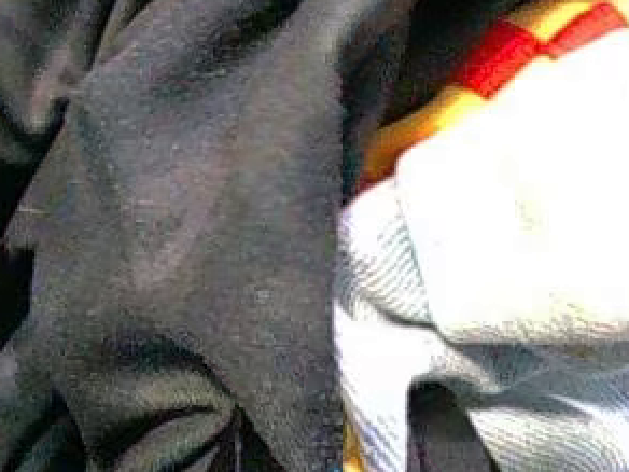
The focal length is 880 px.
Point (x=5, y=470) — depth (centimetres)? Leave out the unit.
13.3
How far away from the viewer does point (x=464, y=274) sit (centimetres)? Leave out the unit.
9.4
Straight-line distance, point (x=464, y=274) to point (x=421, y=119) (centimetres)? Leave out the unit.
2.8
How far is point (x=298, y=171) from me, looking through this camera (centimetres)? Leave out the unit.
9.3
